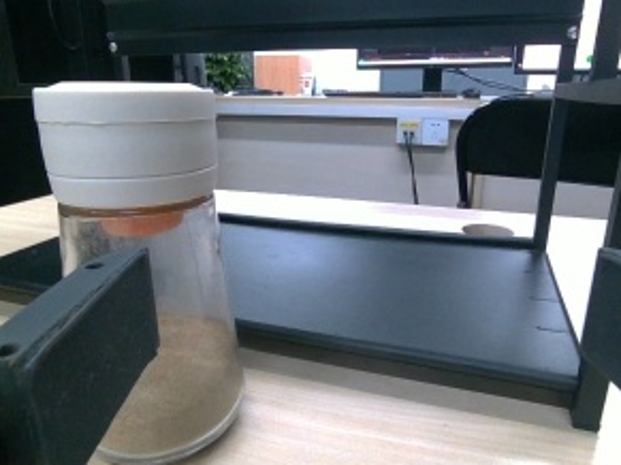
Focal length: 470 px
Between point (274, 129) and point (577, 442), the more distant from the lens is point (274, 129).
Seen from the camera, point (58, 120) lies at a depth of 16.3 centimeters.
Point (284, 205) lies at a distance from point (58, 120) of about 51.2 centimeters.
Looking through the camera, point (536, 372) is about 23.9 centimeters away.
